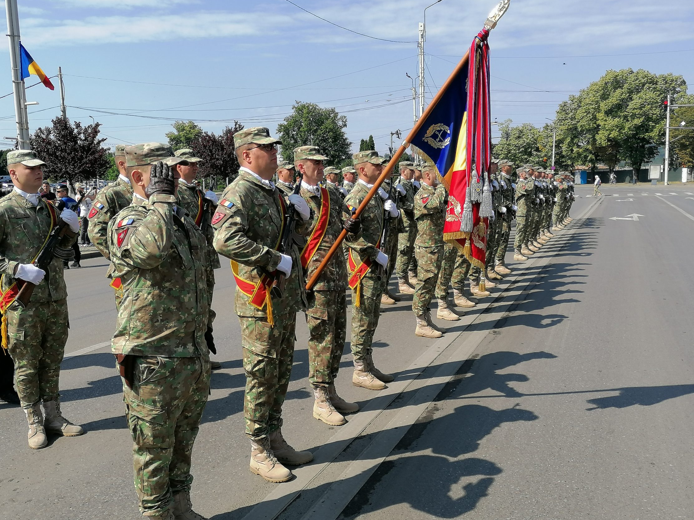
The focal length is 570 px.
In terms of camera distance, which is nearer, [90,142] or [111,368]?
[111,368]

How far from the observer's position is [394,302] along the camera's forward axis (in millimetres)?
9195

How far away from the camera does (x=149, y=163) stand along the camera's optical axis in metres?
2.85

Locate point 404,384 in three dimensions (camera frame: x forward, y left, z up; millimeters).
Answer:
(5418, -544, -1189)

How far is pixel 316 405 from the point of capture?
4.62 meters

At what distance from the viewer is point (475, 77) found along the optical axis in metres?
5.01

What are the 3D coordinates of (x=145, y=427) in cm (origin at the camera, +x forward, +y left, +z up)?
(268, 96, -80)

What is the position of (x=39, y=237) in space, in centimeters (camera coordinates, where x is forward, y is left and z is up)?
(417, 227, 17)

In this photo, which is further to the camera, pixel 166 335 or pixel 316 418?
pixel 316 418

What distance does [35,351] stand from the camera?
4134mm

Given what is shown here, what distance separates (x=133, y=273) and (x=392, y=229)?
548 cm

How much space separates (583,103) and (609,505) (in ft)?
264

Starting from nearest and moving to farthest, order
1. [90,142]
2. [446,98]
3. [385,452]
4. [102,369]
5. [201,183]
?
[385,452]
[446,98]
[102,369]
[201,183]
[90,142]

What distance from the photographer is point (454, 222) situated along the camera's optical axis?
551 cm

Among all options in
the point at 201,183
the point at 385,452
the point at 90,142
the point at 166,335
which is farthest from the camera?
the point at 90,142

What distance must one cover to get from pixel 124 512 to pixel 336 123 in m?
79.3

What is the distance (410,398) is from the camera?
16.6ft

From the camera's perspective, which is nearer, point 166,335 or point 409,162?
point 166,335

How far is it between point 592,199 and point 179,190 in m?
40.3

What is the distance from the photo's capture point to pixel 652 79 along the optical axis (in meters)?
72.2

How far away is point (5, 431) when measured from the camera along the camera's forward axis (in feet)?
14.3

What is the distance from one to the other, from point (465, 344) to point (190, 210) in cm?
351

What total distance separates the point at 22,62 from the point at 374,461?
14273 mm
